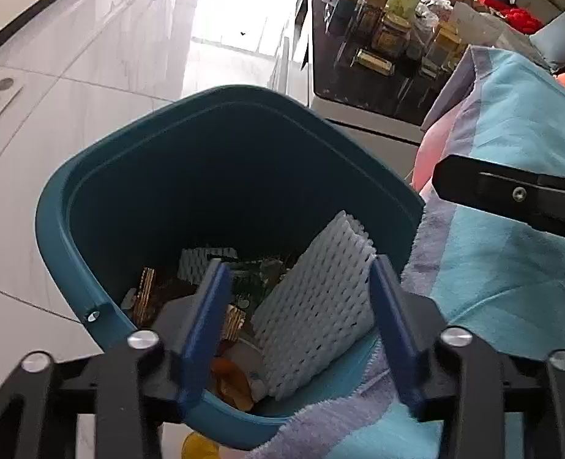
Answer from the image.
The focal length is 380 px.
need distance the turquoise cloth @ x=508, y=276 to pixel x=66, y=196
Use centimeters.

21

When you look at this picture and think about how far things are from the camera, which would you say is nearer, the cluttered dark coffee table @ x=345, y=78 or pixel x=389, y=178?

pixel x=389, y=178

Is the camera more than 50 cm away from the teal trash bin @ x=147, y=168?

No.

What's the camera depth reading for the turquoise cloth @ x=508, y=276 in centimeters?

14

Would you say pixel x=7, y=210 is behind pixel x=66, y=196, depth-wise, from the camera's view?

Yes.

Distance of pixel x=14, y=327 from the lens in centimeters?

67

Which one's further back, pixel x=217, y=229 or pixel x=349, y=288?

pixel x=217, y=229

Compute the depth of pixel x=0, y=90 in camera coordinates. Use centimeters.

100

